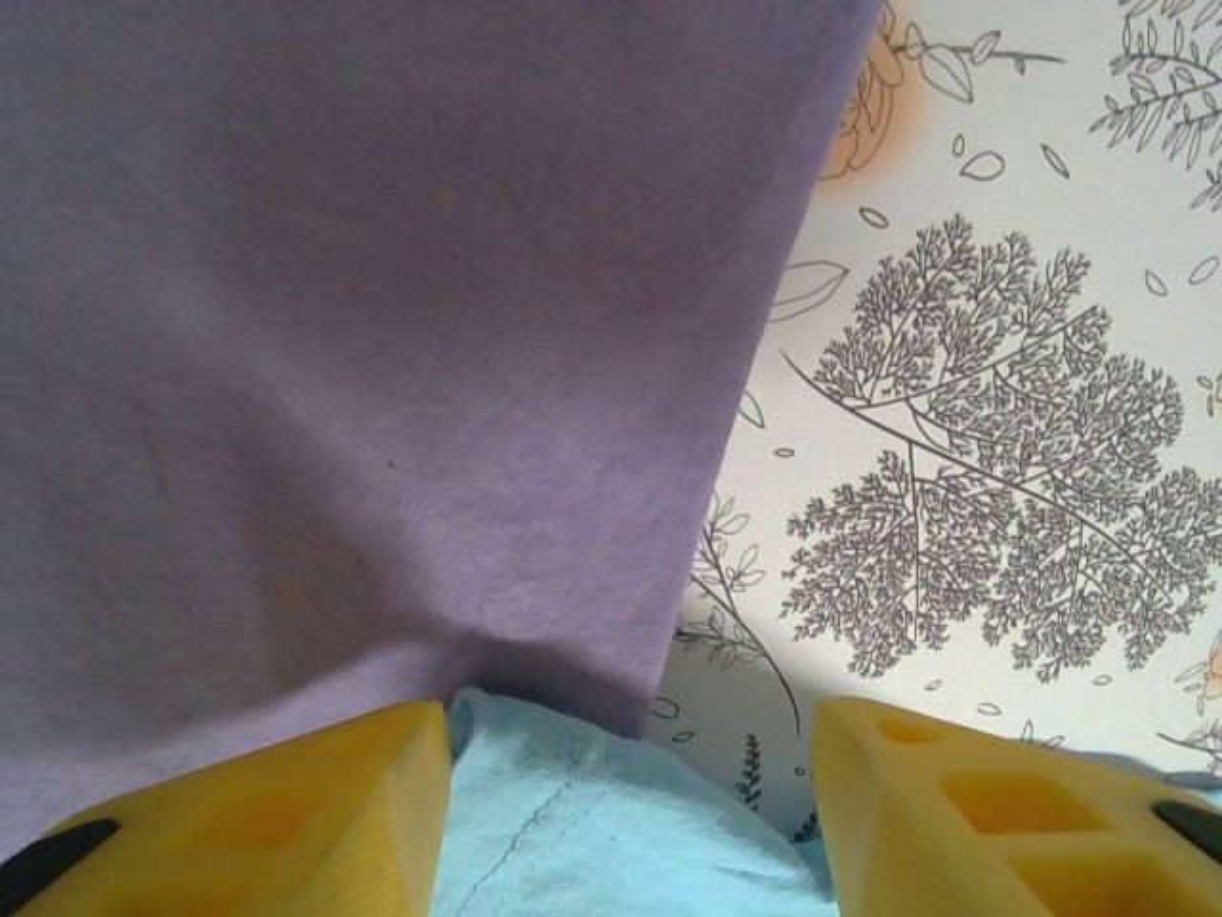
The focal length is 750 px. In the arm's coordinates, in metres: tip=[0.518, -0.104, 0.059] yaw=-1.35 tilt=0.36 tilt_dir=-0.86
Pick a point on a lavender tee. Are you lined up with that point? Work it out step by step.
Lavender tee: at (382, 346)
Where the gripper would land: (597, 669)
Error right in the picture ≈ -0.025 m
Error up in the picture ≈ 0.048 m
Picture right, in the arm's axes = (cos(yaw), sin(yaw)) = (cos(-1.35), sin(-1.35)) = (0.219, -0.976)
Picture up, in the arm's axes = (-sin(yaw), cos(yaw)) = (0.976, 0.219)
Move = error right * picture right + error up * picture up = -0.025 * (0.219, -0.976) + 0.048 * (0.976, 0.219) = (0.041, 0.035) m
Goal = tip + move = (0.518, -0.104) + (0.041, 0.035) = (0.559, -0.069) m
Distance to move = sqrt(0.041^2 + 0.035^2) = 0.054 m
Lined up (within 0.02 m)? 0.054 >= 0.02, so no
